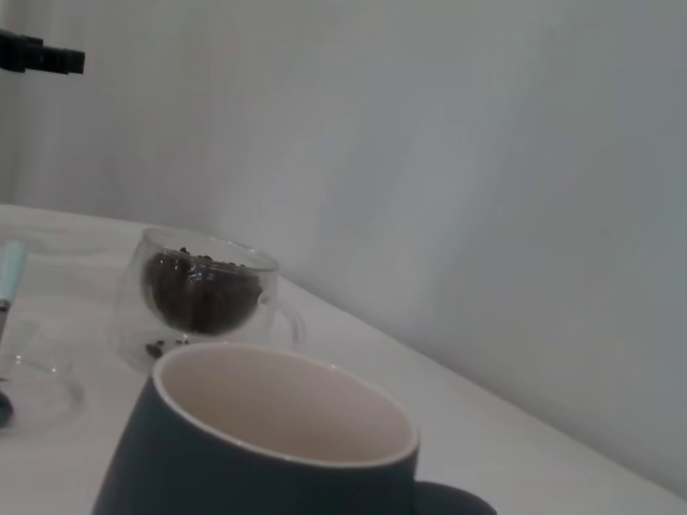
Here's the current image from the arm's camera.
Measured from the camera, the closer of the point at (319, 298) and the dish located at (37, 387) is the dish located at (37, 387).
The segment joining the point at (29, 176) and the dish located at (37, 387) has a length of 96.7 cm.
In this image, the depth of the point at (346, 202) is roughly 67.4 cm.
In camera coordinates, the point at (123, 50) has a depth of 97.6 cm.
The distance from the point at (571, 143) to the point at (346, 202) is 24.2 cm.
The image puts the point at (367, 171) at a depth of 65.6 cm.
